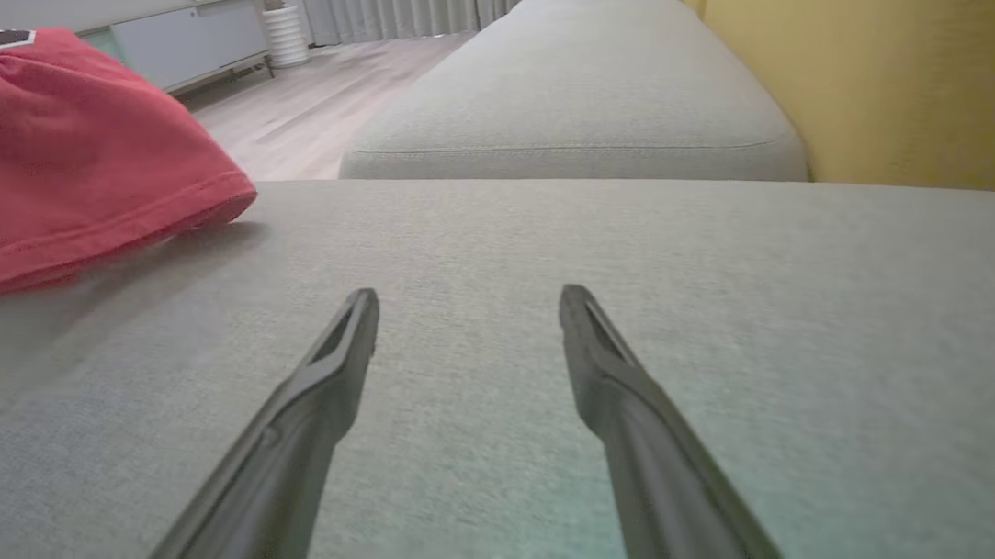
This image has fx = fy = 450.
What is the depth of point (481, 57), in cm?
77.9
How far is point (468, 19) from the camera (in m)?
3.447
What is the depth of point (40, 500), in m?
0.161
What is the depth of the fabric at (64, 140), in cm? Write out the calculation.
True span ≈ 13.9 cm
Edge pixels: (24, 30), (108, 258)
Apparent span = √((108 − 24)² + (258 − 30)²) = 243 px
Depth = focal length × true span ÷ apparent span = 450 × 13.9 ÷ 243 = 25.7 cm
